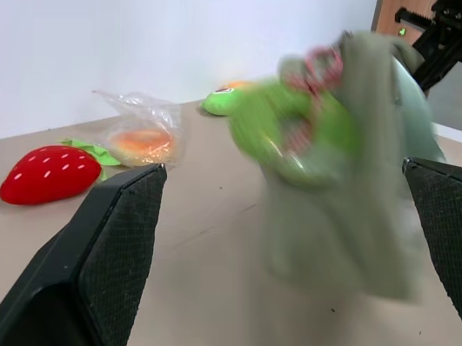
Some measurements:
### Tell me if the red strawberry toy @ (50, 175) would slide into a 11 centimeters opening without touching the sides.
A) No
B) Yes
B)

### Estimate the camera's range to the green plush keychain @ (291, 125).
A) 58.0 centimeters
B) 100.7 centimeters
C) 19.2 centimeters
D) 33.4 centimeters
C)

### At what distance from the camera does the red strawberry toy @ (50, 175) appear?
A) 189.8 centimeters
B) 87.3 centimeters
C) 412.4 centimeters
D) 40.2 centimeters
D)

